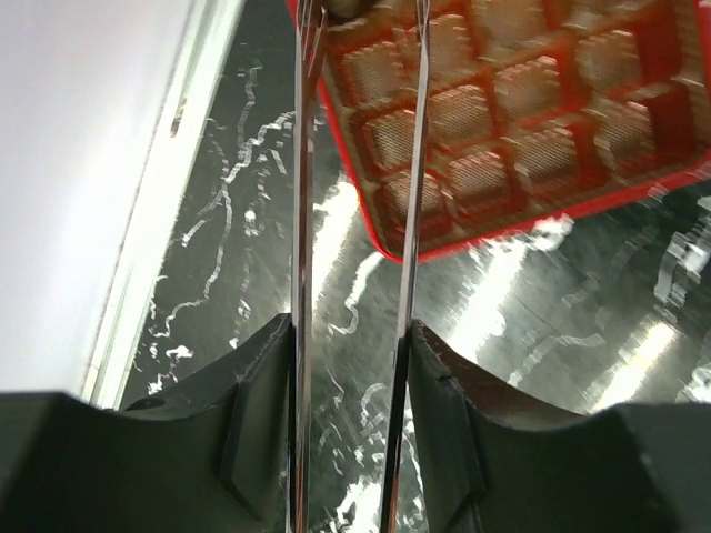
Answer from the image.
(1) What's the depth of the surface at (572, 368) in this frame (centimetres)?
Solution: 30.5 centimetres
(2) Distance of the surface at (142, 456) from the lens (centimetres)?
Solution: 4.8 centimetres
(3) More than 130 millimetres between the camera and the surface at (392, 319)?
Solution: yep
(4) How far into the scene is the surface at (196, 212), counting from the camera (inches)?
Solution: 12.6 inches
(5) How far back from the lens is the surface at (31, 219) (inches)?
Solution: 10.2 inches
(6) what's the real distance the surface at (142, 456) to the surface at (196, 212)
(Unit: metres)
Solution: 0.296 metres
